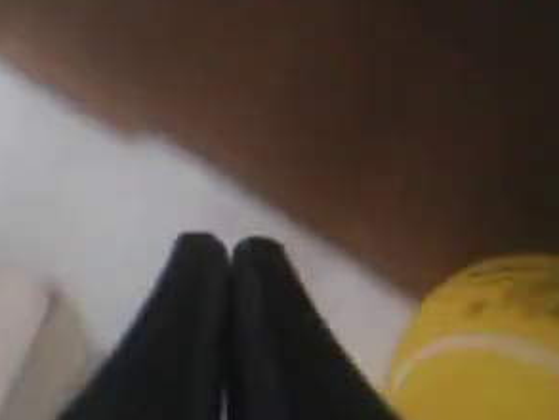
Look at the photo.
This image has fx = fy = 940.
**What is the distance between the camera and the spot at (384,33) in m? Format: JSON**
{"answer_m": 0.200}

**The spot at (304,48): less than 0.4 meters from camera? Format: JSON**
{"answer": true}

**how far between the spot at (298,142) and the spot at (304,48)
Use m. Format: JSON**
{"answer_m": 0.021}

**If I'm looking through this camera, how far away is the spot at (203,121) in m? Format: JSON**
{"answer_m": 0.191}

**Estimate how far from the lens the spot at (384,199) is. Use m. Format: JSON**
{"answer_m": 0.189}

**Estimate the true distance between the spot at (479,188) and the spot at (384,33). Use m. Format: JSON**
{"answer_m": 0.038}

